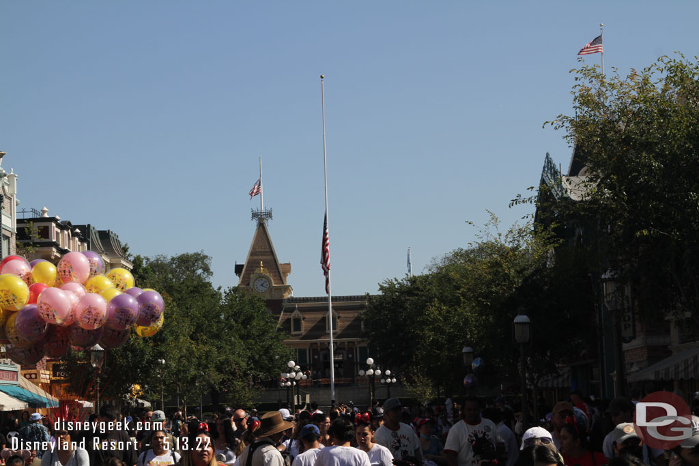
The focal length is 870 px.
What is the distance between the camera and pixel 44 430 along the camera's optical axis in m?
16.3

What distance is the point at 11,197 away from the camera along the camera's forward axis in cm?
3934

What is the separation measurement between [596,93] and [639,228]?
354cm

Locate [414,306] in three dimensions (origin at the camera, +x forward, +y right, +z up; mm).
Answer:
(60875, 4490, -5084)

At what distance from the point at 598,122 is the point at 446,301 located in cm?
3383

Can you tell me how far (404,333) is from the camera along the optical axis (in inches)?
2596

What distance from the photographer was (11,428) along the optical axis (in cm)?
2131

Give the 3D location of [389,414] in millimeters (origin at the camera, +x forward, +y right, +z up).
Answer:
(10117, 462, -2101)

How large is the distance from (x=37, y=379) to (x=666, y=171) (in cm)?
2957

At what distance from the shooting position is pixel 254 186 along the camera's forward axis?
78250mm

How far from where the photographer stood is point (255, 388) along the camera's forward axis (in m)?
71.8

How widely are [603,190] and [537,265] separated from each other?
1276cm

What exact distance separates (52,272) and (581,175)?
952 inches

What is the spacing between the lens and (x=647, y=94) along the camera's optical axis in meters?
18.9

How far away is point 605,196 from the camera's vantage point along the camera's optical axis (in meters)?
19.5

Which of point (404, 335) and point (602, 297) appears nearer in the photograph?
point (602, 297)

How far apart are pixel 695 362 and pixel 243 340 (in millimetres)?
53467

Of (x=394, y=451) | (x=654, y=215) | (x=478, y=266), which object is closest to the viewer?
(x=394, y=451)

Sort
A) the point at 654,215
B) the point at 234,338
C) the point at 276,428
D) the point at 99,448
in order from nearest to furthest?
the point at 276,428 < the point at 99,448 < the point at 654,215 < the point at 234,338

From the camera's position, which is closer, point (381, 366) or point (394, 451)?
point (394, 451)

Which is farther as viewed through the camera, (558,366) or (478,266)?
(558,366)

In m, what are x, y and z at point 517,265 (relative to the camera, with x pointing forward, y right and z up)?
(31.36, 6.03, -1.17)

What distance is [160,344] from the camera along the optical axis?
41.9 meters
